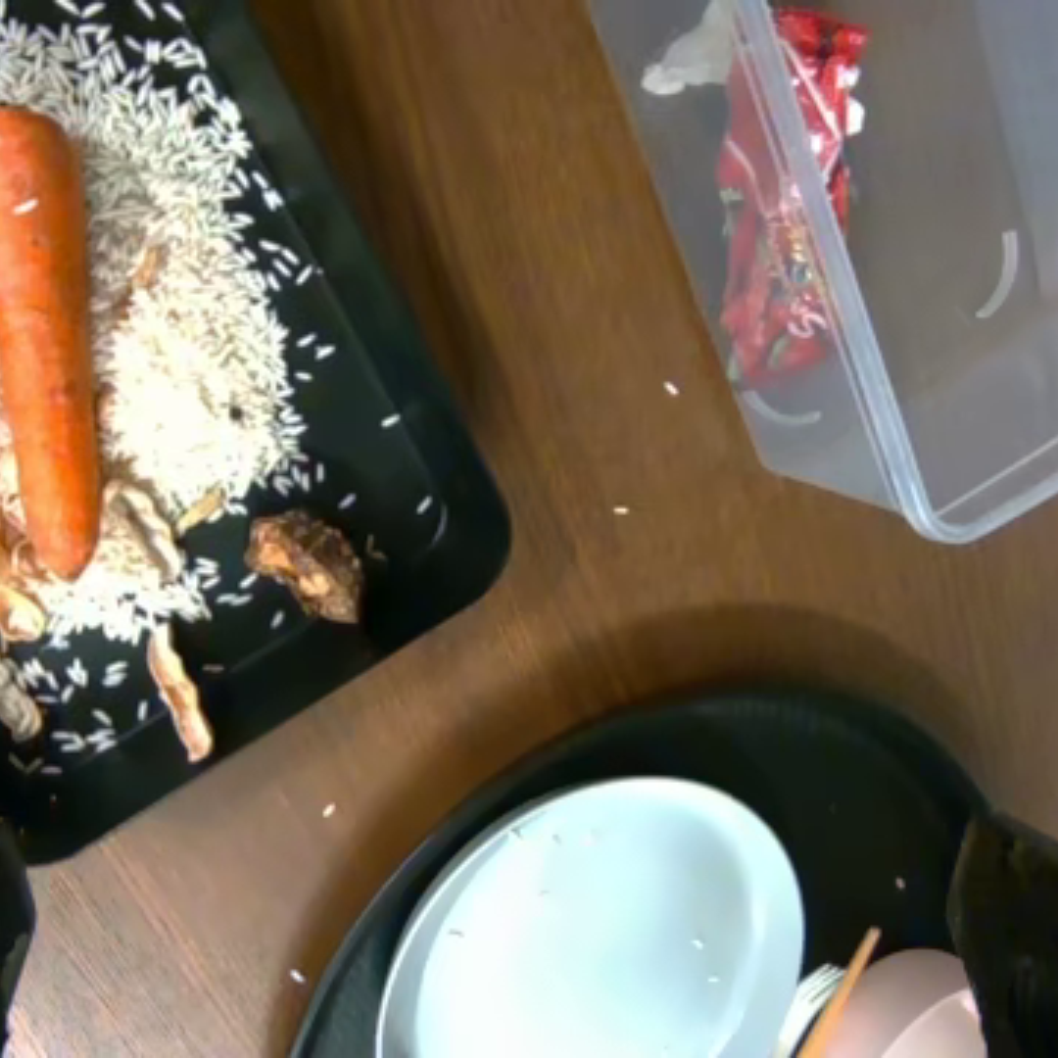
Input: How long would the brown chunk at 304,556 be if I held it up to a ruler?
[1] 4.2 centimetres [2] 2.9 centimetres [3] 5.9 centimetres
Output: 1
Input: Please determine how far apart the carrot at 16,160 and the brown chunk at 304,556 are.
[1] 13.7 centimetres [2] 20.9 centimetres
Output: 1
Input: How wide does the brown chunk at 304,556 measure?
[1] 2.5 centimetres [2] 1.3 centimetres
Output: 1
